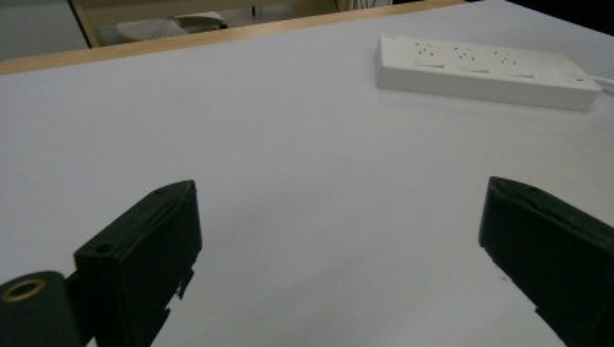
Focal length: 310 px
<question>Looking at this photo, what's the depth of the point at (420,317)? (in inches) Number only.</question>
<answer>6.3</answer>
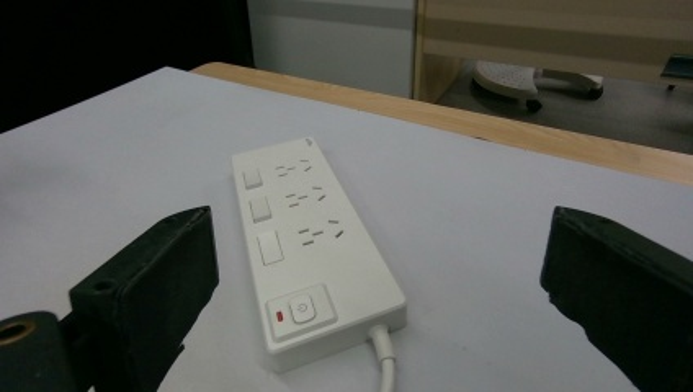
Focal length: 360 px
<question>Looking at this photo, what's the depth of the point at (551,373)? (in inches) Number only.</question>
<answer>7.8</answer>
